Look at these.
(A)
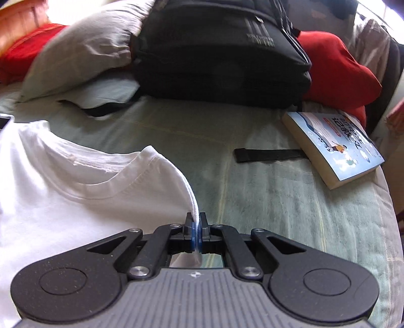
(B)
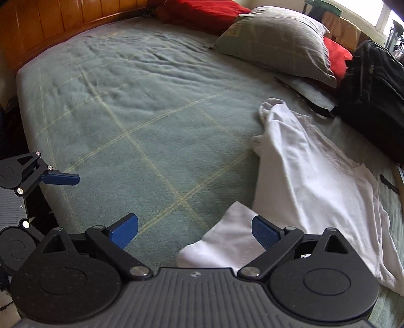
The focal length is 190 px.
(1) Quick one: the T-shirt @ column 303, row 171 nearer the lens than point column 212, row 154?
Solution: Yep
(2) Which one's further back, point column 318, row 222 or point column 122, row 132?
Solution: Point column 122, row 132
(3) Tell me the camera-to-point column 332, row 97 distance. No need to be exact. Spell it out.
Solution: Forty-eight centimetres
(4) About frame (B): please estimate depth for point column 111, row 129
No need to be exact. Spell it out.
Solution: Thirty-one centimetres
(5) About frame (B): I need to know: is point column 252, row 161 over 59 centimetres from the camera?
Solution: Nope
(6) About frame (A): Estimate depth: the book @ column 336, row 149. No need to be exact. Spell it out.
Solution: Twenty-nine centimetres
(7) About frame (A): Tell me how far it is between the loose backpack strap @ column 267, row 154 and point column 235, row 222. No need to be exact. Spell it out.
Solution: Thirteen centimetres
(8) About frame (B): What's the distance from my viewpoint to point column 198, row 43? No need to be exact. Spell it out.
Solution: Sixty centimetres
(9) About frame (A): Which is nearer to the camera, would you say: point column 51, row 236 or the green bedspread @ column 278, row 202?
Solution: Point column 51, row 236
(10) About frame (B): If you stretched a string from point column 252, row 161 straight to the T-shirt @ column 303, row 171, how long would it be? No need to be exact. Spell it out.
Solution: Nine centimetres
